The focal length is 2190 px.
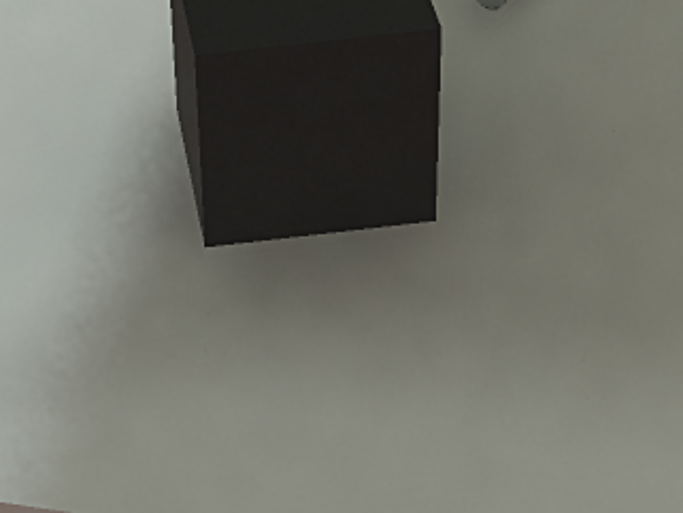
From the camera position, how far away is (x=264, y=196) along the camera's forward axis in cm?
46.8

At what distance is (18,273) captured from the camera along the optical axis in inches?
18.41

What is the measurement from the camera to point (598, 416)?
0.435 metres

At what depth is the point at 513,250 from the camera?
18.64 inches

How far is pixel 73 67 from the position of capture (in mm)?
526
